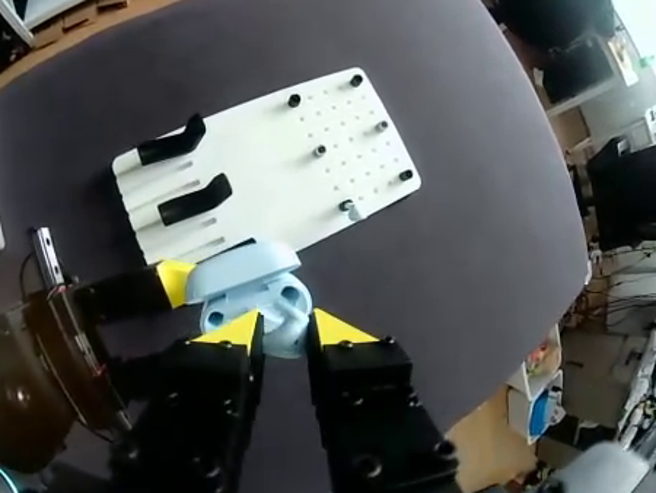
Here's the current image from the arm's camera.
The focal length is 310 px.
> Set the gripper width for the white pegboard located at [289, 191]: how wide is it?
Roughly 153 millimeters.
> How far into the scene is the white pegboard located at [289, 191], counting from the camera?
Roughly 301 millimeters.
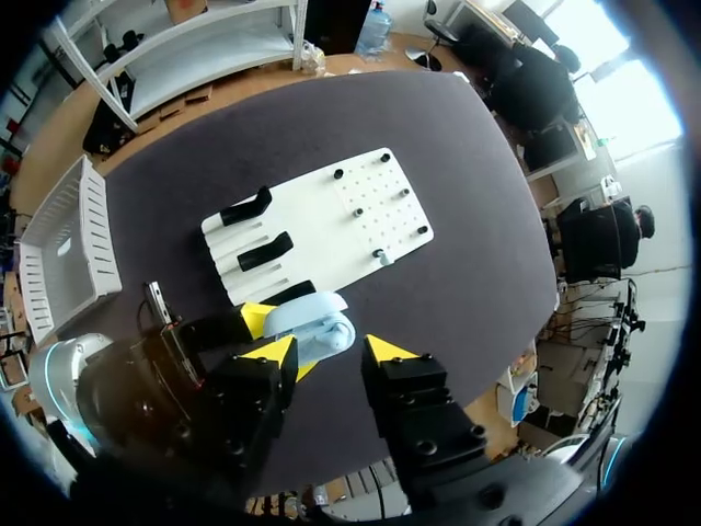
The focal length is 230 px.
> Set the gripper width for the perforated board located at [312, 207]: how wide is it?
Roughly 158 millimeters.
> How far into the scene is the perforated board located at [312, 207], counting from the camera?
Roughly 300 millimeters.
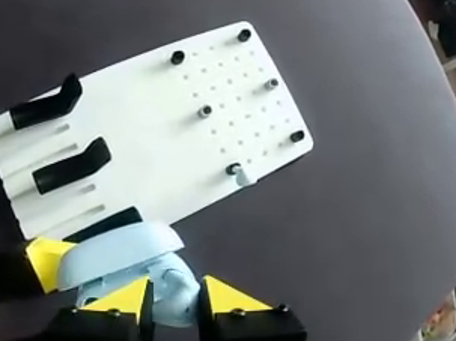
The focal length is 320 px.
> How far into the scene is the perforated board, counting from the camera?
Roughly 290 millimeters.
